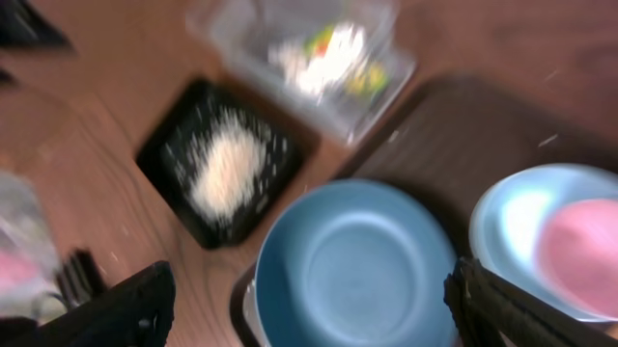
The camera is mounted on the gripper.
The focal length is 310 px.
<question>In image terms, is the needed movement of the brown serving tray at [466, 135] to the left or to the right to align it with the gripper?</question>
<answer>Left</answer>
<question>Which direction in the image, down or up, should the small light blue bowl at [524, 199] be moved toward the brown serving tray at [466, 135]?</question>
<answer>Up</answer>
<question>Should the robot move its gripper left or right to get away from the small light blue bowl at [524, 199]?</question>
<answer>Left</answer>
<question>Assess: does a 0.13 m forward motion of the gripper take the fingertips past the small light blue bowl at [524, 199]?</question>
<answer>No</answer>
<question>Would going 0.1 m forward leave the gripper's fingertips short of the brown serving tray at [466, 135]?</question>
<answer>Yes</answer>
